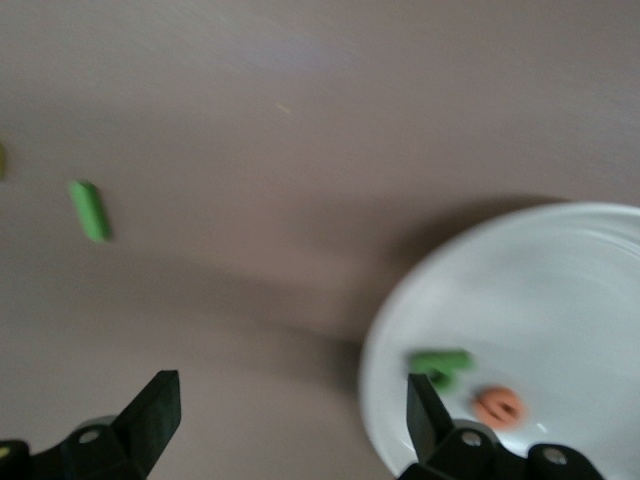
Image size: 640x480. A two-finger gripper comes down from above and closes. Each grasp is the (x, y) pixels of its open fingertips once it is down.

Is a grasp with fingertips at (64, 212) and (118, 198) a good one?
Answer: Yes

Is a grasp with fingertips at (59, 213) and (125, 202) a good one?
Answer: Yes

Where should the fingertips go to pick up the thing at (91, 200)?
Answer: [[68, 212], [116, 206]]

